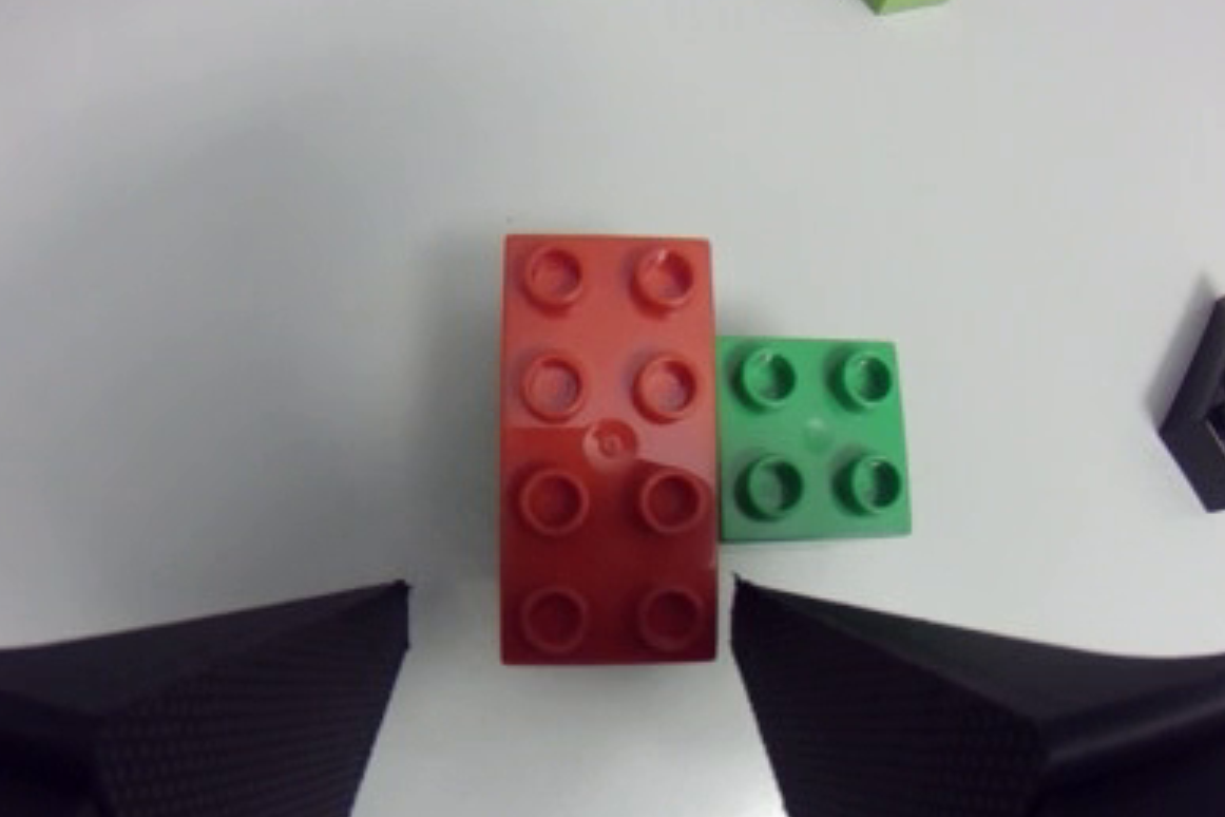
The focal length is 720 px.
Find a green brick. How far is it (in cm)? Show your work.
Position in the image: (821, 432)
Opposite edges: (811, 341), (815, 541)
Size in pixels = sqrt((815 - 811)^2 + (541 - 341)^2) = 200 px
Real size ≈ 3.0 cm
Distance = focal length * real size / size in pixels = 720 * 3.0 / 200 = 10.8 cm
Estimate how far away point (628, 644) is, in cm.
9.8
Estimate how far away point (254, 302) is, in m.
0.15
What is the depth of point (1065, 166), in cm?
16.4
